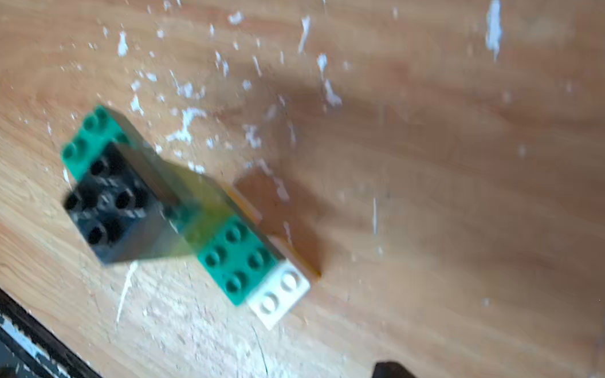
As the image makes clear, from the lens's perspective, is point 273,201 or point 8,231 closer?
point 273,201

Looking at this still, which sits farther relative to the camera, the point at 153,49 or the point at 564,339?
the point at 153,49

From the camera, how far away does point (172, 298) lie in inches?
10.24

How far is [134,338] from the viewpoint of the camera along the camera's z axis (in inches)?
10.31

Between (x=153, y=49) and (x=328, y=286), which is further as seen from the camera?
(x=153, y=49)

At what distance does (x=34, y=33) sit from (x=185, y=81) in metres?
0.18

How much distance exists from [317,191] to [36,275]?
242 millimetres

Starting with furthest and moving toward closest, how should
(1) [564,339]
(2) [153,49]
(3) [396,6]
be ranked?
(2) [153,49] > (3) [396,6] > (1) [564,339]

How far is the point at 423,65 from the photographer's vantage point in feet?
0.81

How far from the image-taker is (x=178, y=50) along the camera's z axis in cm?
28.0

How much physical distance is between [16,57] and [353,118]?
1.058 ft

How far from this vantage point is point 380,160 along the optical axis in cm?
24.6

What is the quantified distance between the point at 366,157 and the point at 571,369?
0.416ft

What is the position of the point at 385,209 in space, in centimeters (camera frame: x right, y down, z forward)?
(4.3, 1.0, 24.3)

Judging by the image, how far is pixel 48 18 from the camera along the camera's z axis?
311 millimetres

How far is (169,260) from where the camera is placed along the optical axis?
264 mm

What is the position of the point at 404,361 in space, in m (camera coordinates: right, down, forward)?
(0.050, 0.085, 0.233)

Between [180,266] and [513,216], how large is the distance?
19.2cm

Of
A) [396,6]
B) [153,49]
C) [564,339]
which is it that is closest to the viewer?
[564,339]

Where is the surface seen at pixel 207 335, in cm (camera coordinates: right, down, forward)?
(-6.4, 9.1, 25.3)

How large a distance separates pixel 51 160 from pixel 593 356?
1.182 feet

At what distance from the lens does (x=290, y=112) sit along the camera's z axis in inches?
10.19

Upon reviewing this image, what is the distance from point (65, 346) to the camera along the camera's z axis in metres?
0.28
